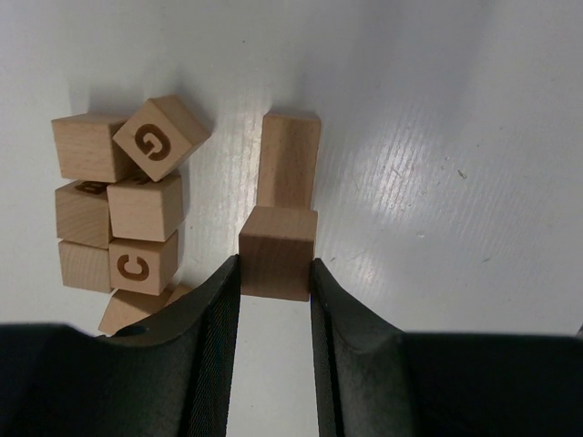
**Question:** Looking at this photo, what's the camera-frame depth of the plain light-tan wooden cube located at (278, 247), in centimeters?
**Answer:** Its depth is about 13.8 centimeters.

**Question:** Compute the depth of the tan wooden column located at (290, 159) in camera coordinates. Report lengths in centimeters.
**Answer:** The tan wooden column located at (290, 159) sits about 18.6 centimeters away.

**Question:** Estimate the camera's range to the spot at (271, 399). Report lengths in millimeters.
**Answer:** Roughly 272 millimeters from the viewpoint.

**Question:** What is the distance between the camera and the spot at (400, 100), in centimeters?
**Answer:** Looks like 18.3 centimeters.

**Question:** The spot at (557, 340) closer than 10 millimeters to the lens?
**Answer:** No

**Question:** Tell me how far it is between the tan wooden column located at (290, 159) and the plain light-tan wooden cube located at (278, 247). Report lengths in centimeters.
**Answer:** ~6.4 centimeters

